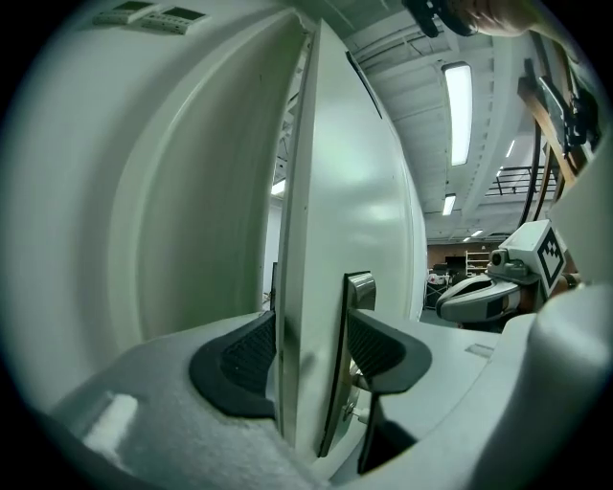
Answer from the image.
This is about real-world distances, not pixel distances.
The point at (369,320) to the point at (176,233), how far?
about 135 millimeters
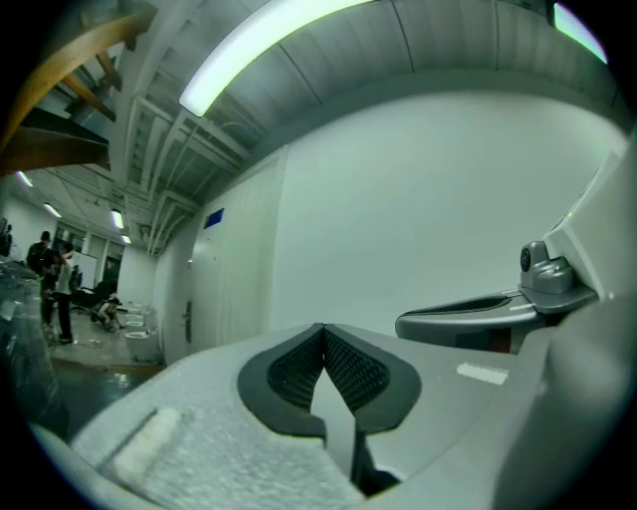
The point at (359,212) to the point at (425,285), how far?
about 282 millimeters
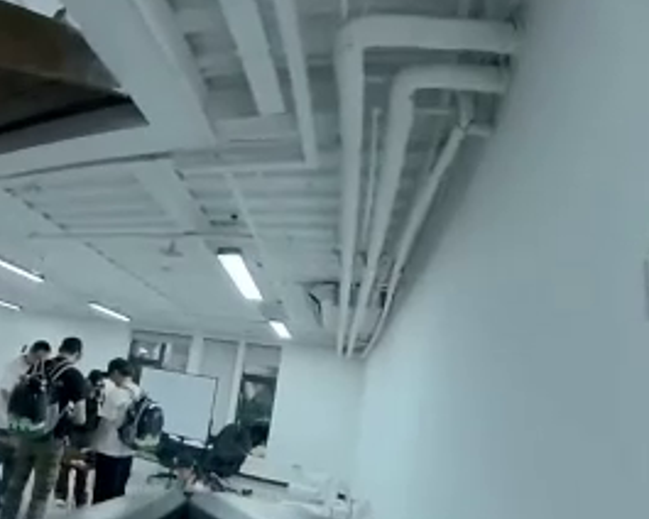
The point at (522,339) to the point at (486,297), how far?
about 299 millimeters
